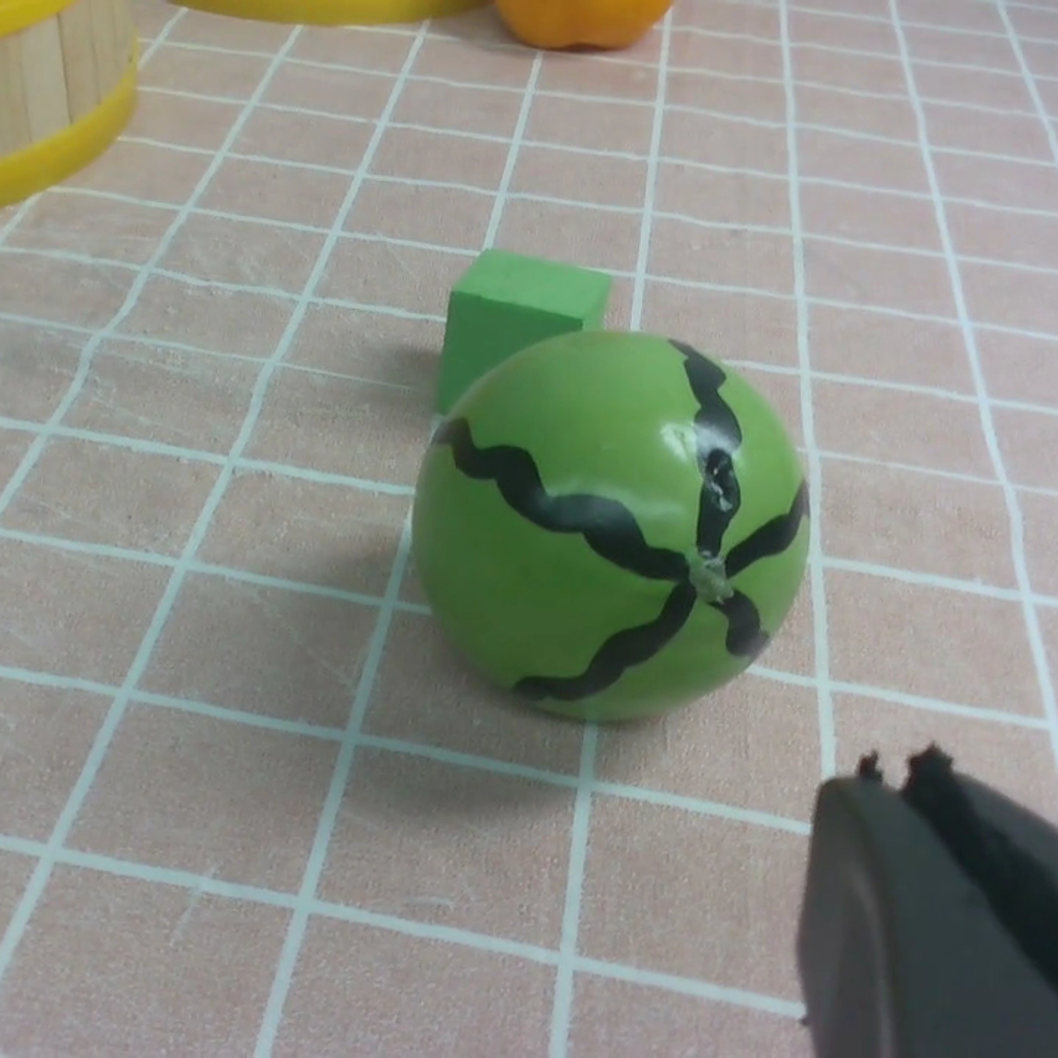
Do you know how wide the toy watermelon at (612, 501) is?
7.2 cm

